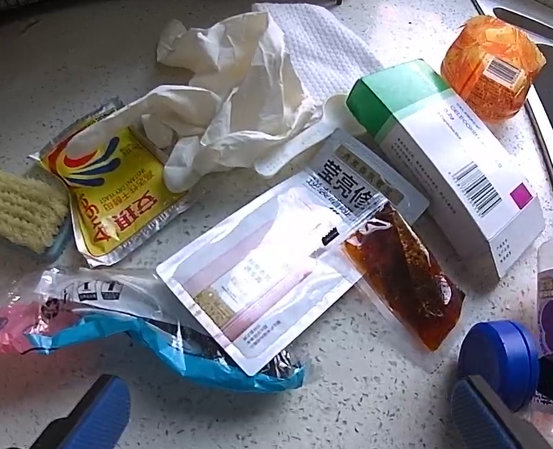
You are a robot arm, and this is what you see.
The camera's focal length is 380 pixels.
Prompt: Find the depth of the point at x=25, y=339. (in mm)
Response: 124 mm

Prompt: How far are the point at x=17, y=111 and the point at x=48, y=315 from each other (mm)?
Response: 181 mm

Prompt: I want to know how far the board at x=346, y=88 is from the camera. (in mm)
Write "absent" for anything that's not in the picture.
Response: absent

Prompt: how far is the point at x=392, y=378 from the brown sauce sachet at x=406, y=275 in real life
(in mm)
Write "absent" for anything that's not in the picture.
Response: 48 mm

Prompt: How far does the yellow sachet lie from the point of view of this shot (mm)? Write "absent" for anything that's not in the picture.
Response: 189 mm

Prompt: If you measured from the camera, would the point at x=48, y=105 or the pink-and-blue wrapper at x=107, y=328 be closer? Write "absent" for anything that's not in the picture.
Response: the pink-and-blue wrapper at x=107, y=328

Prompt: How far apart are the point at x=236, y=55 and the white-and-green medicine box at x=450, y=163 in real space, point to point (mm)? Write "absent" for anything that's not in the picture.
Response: 125 mm

